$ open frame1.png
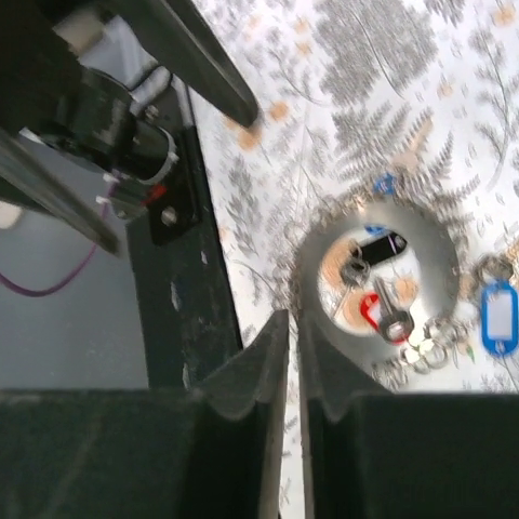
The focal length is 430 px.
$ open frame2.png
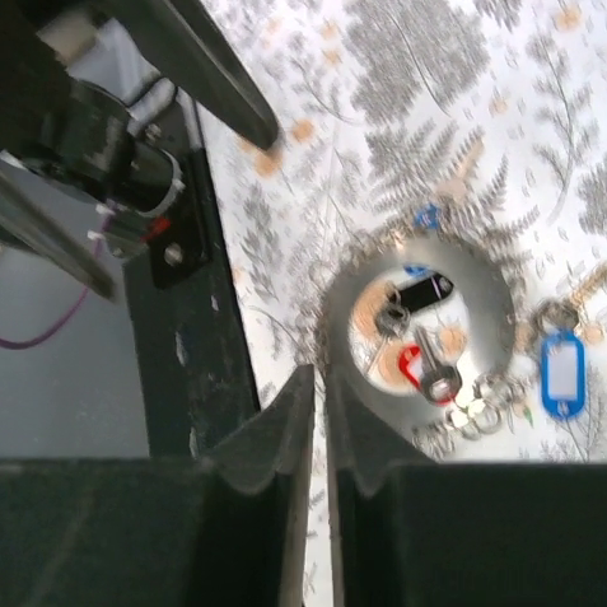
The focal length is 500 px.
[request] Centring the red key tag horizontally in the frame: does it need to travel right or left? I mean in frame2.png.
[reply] left
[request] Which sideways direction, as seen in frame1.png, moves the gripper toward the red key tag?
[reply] right
